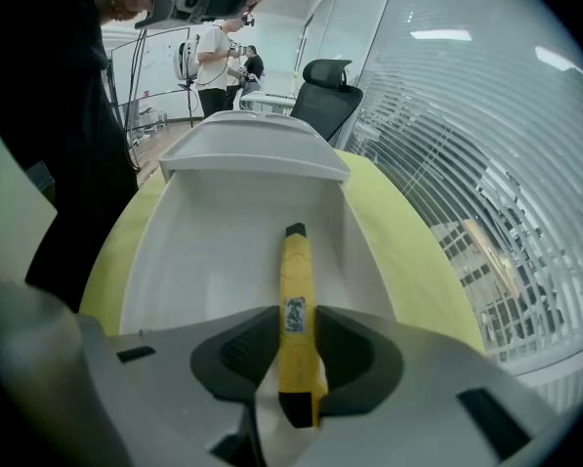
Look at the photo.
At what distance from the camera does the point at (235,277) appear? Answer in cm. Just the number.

13.3

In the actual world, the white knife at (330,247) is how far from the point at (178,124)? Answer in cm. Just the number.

not visible

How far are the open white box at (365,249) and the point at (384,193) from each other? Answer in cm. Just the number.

28.8

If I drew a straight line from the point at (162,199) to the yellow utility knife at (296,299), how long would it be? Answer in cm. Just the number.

12.8

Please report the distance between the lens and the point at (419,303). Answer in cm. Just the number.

15.1

